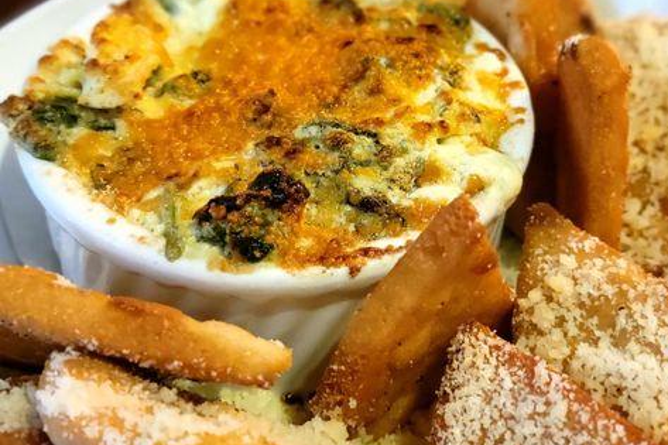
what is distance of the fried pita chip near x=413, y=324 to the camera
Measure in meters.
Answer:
approx. 0.279 m
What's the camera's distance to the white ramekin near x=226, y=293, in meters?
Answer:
approx. 0.285 m
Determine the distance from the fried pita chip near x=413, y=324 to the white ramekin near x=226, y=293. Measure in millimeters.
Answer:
approx. 38 mm
